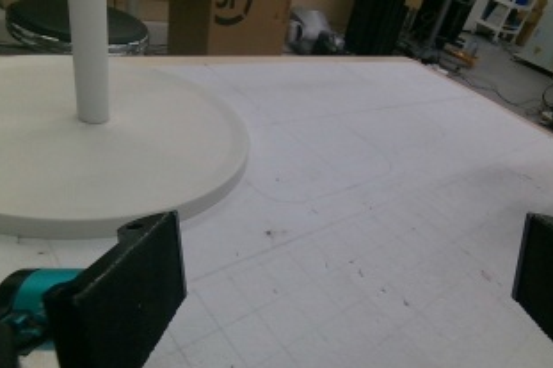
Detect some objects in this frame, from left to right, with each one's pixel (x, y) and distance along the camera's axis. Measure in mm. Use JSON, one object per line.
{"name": "black round stool", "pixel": [43, 25], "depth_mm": 855}
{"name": "brown cardboard box", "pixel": [196, 27], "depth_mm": 1548}

